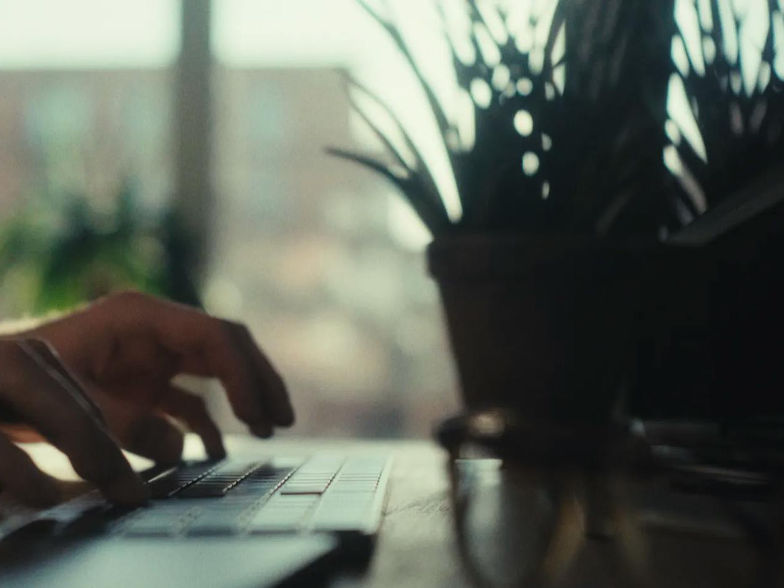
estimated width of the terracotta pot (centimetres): 11
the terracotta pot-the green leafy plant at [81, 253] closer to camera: terracotta pot
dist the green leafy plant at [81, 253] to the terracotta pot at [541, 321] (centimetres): 154
